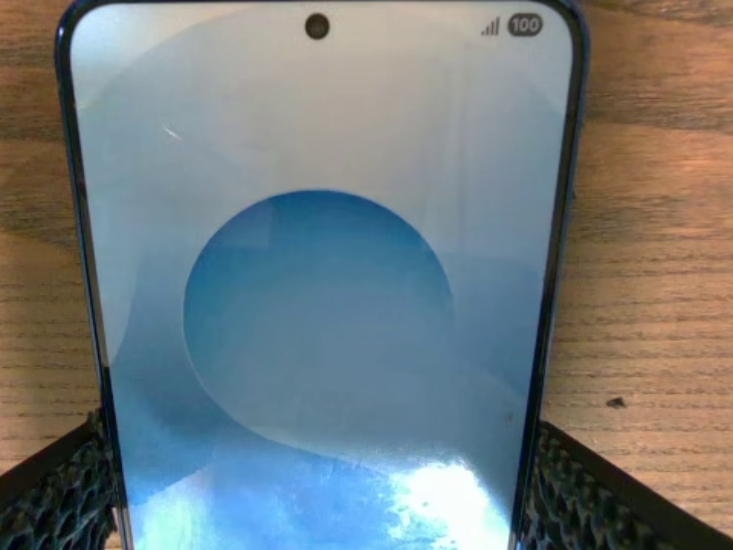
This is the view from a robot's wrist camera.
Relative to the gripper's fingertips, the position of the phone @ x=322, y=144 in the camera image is higher.
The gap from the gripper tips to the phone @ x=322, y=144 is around 5.7 centimeters.
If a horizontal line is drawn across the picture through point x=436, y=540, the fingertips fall above it.
